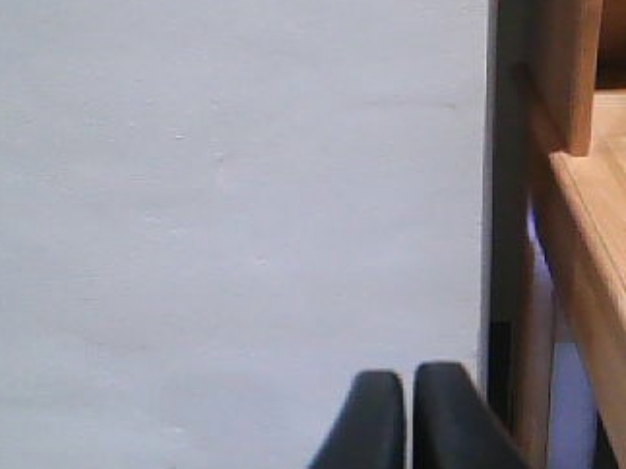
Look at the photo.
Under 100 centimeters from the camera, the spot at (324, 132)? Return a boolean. True
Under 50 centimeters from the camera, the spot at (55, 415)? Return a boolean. False
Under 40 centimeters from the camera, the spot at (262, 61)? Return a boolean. False
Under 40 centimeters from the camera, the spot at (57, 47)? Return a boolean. False
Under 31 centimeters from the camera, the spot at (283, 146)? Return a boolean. False
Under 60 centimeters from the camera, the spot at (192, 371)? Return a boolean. False
